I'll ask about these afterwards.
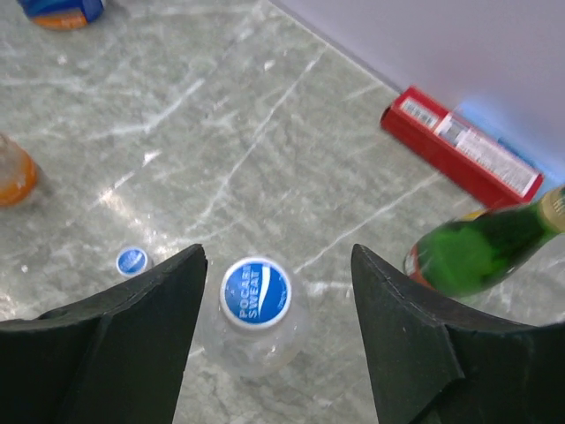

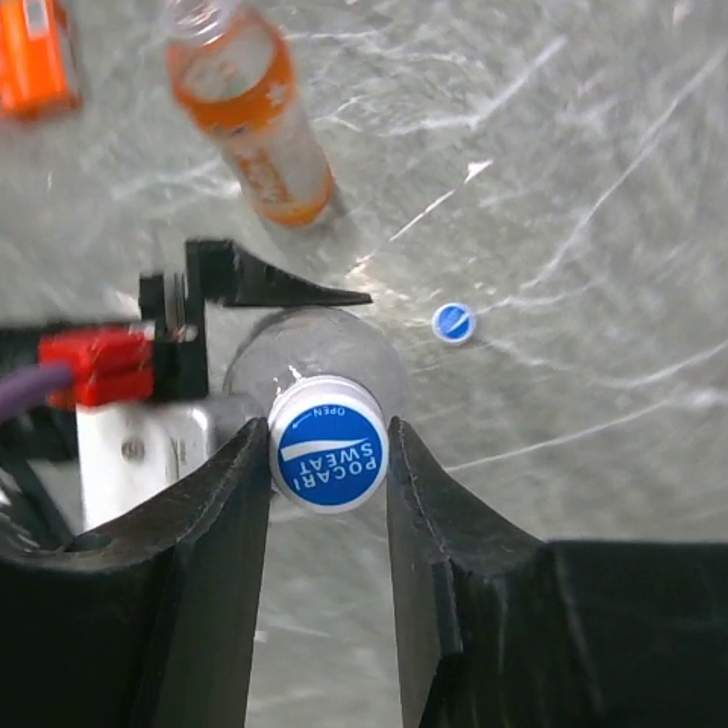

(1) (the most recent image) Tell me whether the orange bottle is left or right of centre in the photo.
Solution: left
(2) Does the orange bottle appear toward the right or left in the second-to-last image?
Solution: left
